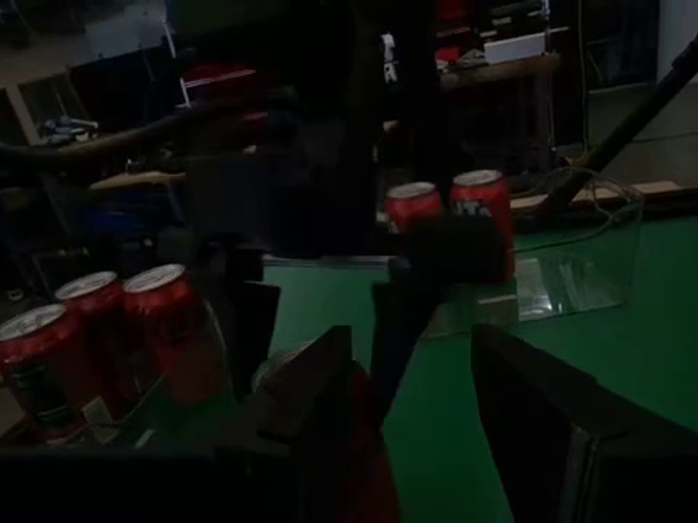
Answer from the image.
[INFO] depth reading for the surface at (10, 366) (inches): 14.6
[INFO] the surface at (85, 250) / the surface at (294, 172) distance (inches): 112.6
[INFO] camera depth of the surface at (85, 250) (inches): 104.6
